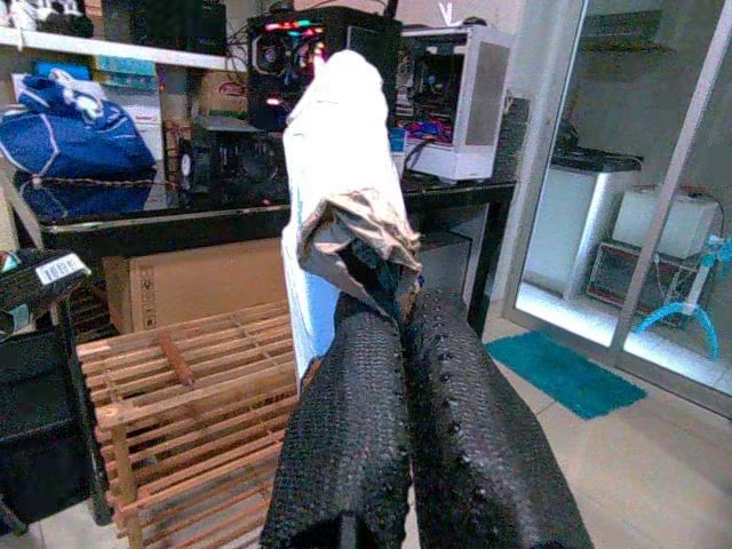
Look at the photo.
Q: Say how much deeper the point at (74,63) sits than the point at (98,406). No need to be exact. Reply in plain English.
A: The depth gap between the point at (98,406) and the farther point at (74,63) is 540mm.
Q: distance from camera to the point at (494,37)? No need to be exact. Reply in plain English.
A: The point at (494,37) is at a depth of 1258mm.
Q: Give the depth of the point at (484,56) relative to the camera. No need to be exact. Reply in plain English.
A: The scene depth at the point at (484,56) is 1262mm.
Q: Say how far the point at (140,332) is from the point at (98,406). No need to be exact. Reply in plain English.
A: The Euclidean distance from the point at (140,332) to the point at (98,406) measures 190mm.
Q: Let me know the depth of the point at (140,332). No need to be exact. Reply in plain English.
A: The depth of the point at (140,332) is 904mm.
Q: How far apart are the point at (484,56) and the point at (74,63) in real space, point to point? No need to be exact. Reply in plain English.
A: Straight-line distance, the point at (484,56) to the point at (74,63): 1153mm.
